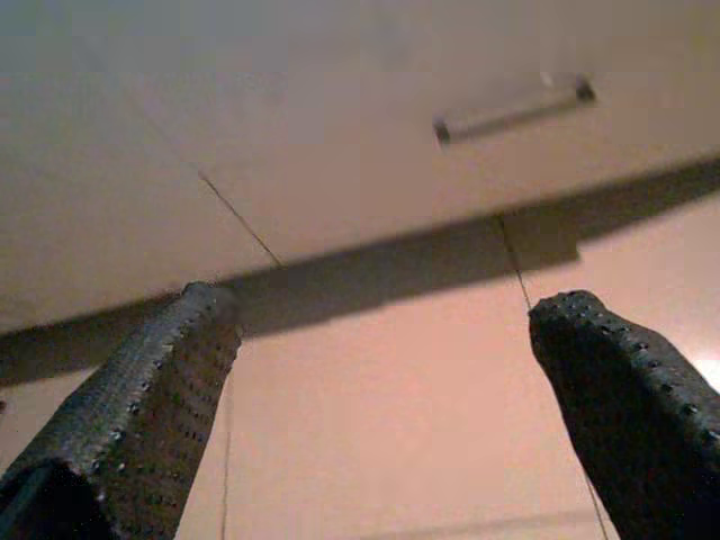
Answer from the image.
Which of the two, the surface at (556, 384) or the surface at (170, 431), is further from the camera?
a. the surface at (556, 384) b. the surface at (170, 431)
a.
What's the depth to the surface at (555, 331)?
a. 9.1 centimeters b. 15.9 centimeters c. 5.2 centimeters
a.
Check: the surface at (214, 218) nearer than 31 centimeters to camera?
a. Yes b. No
b.
Please tell me the depth of the surface at (621, 430) as seen from the camera.
a. 3.9 centimeters b. 13.3 centimeters c. 7.2 centimeters d. 24.5 centimeters
c.
The surface at (484, 127) is how far from the camera?
a. 27.8 centimeters b. 56.9 centimeters
b.
Where along the depth axis is the surface at (460, 141), counting from the camera?
a. 84.9 centimeters b. 39.6 centimeters c. 57.9 centimeters d. 124.3 centimeters
c.
